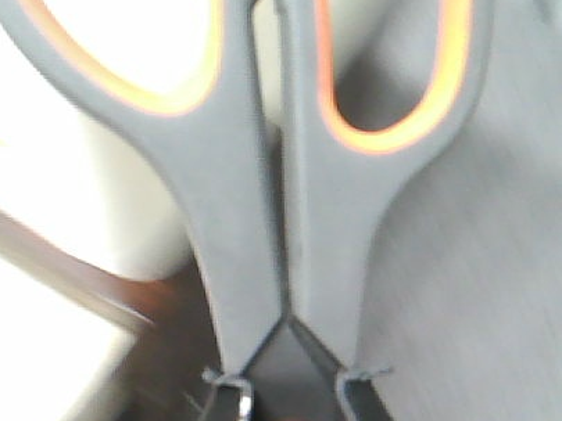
measured distance point (281, 295) to point (432, 187) (inches) = 15.8
range to point (432, 187) (inches) = 19.6
point (286, 231) observed depth (inches) = 4.5
camera depth of point (340, 219) (inches) = 4.4
depth of point (281, 295) (inches) = 4.5
